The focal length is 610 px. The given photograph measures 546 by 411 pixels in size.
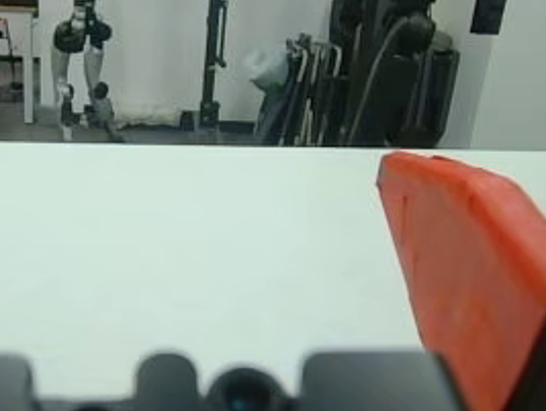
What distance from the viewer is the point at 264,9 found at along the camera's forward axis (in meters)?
3.620

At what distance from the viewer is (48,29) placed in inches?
129.25

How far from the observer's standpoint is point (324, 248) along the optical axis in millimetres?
453

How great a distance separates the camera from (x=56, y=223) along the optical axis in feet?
1.446

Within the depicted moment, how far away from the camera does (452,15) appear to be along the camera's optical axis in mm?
3289

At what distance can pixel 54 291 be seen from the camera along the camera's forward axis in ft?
1.128

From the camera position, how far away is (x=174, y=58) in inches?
141.82

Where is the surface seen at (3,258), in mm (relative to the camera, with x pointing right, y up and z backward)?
(-172, -34, -373)

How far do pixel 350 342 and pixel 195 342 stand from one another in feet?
0.271

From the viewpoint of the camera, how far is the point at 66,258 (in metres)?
0.385

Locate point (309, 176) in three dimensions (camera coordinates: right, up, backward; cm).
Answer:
(3.5, 2.8, -63.2)

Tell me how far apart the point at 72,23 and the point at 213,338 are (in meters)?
2.862

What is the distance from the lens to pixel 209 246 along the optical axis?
434mm

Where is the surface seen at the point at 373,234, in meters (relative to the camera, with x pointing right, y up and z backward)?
(0.075, -0.022, -0.494)
